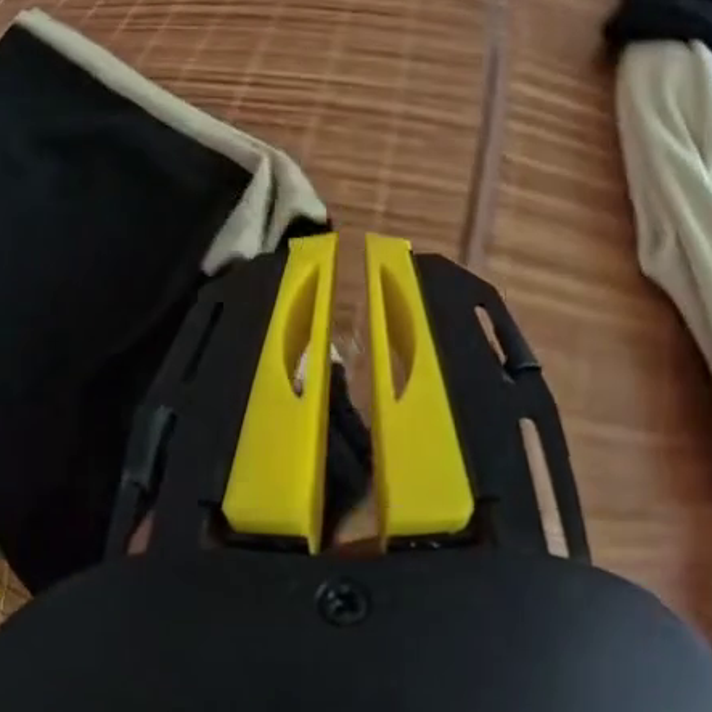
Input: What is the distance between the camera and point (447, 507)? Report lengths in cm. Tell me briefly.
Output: Measured from the camera, point (447, 507) is 6.7 centimeters away.
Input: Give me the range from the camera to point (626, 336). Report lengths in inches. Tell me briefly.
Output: Measured from the camera, point (626, 336) is 10.8 inches away.
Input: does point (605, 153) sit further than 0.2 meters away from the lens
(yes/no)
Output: Yes
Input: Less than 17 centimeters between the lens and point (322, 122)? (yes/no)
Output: No
